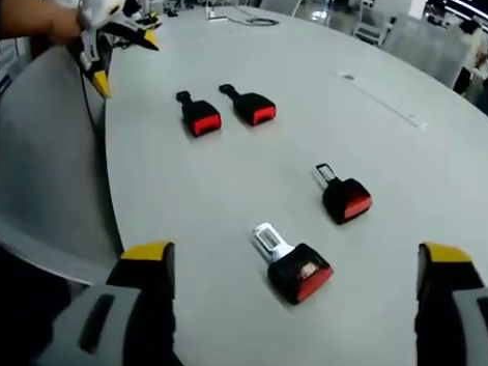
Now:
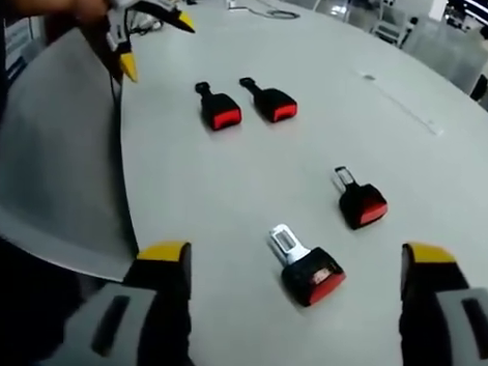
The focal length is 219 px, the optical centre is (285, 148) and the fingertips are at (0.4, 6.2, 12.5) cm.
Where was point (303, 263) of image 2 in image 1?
[288, 260]
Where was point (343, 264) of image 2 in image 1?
[329, 259]
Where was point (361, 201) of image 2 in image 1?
[344, 196]
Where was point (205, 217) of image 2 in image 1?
[188, 218]
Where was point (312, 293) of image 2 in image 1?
[299, 290]
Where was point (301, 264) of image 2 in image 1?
[286, 261]
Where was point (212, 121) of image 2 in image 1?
[193, 127]
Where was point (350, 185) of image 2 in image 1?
[332, 180]
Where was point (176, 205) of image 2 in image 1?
[160, 208]
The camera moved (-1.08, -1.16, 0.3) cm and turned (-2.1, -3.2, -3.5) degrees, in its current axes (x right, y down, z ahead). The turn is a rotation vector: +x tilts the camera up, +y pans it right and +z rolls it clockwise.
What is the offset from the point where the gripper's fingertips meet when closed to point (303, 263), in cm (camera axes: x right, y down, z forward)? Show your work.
Same point in image 1: (288, 260)
Lens distortion: too large to triangulate
Depth by eye ~ 18.4 cm
Right of the camera ~ 1.6 cm
Down from the camera ~ 10.7 cm
From the fingertips = (right, down, depth) - fingertips = (1.6, 10.7, 18.4) - (0.4, 6.2, 12.5) = (1.2, 4.5, 5.9) cm
Between the fingers? no
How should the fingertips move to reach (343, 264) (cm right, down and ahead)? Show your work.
Same point in image 1: (329, 259)
Lens distortion: too large to triangulate
Depth by eye ~ 21.0 cm
Right of the camera ~ 6.4 cm
Down from the camera ~ 12.7 cm
From the fingertips = (right, down, depth) - fingertips = (6.4, 12.7, 21.0) - (0.4, 6.2, 12.5) = (6.0, 6.5, 8.5) cm
Between the fingers? no
